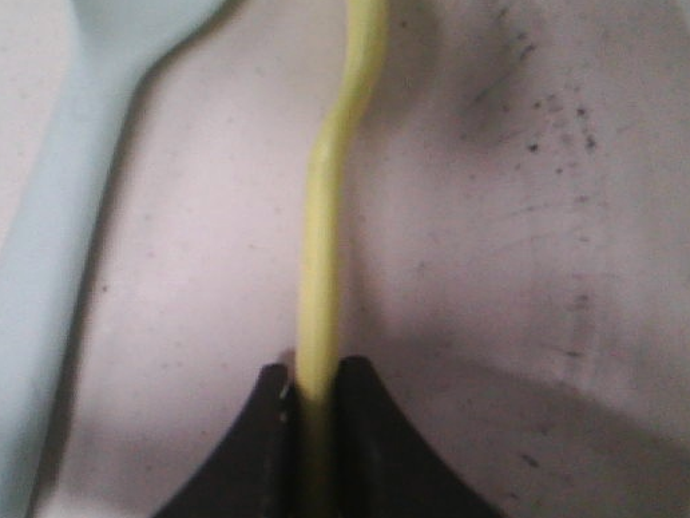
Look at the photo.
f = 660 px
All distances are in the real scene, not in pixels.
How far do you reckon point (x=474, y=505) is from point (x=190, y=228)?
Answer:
Roughly 7.2 cm.
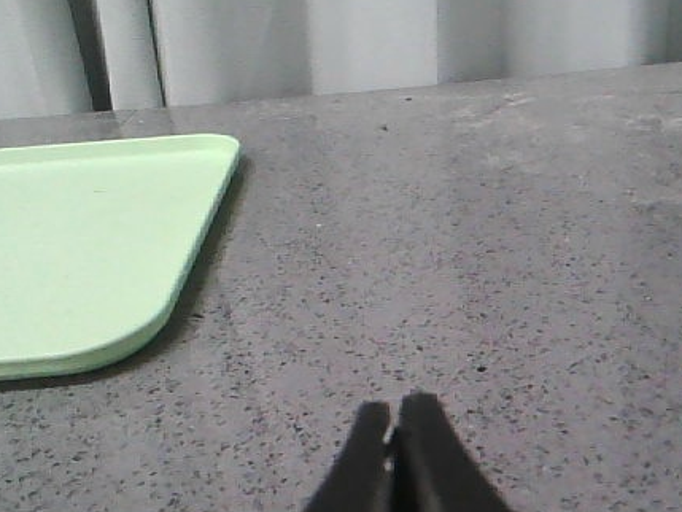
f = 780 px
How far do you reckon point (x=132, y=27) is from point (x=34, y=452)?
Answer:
Roughly 45.0 cm.
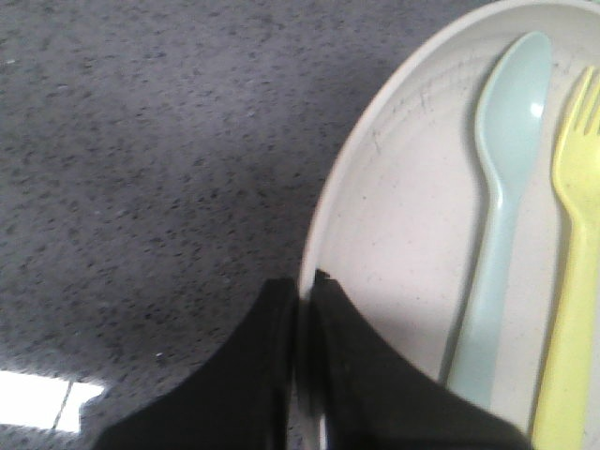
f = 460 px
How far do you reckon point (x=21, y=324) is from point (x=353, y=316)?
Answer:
Roughly 16.7 cm.
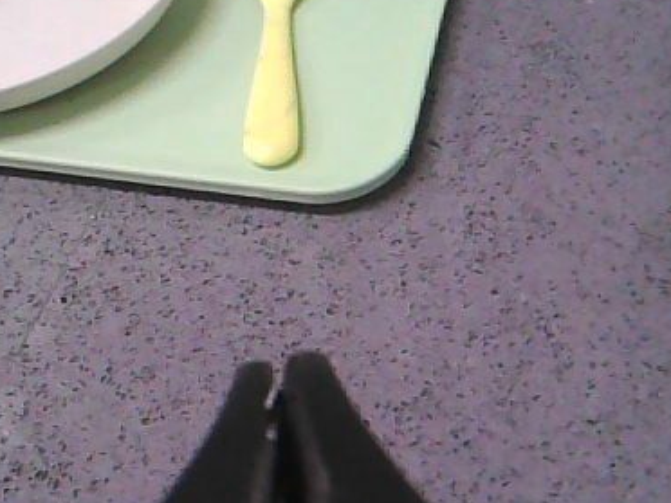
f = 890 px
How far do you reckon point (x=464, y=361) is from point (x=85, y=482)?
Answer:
Roughly 12.2 cm.
